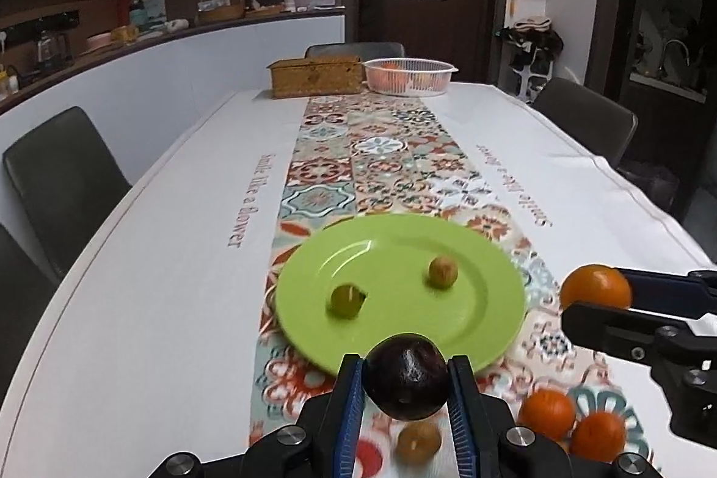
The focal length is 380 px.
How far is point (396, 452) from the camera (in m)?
0.229
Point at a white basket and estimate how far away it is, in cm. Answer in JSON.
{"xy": [390, 74], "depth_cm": 90.5}
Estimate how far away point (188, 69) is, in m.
1.532
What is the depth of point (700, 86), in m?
2.122
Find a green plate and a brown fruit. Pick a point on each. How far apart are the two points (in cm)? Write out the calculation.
Green plate: pixel (383, 254), depth ~ 38.2 cm
Brown fruit: pixel (417, 444), depth ~ 21.2 cm
Gap in the image plane ~ 12.6 cm
Depth gap = 38.2 - 21.2 = 17.0 cm
Distance = sqrt(gap in the image plane**2 + depth gap**2) = sqrt(12.6**2 + 17.0**2) = 21.2 cm
